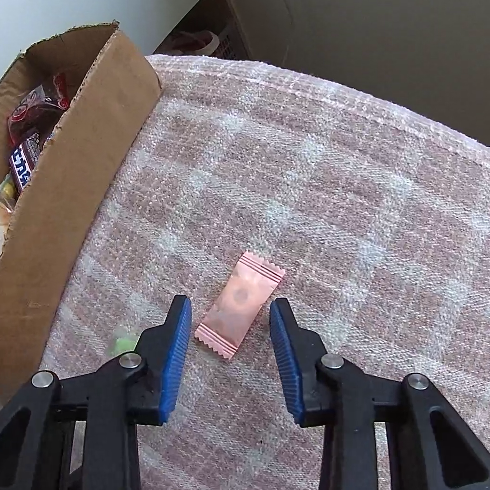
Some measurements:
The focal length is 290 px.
the pink candy sachet length estimate - 0.05 m
more remote of the cardboard box and the pink-and-white checked woven cloth - The cardboard box
breadth of the pink candy sachet - 0.02 m
depth to the pink candy sachet - 0.14 m
estimated 3D distance, the cardboard box seen at column 119, row 87 to the pink-and-white checked woven cloth seen at column 421, row 251 - 0.18 m
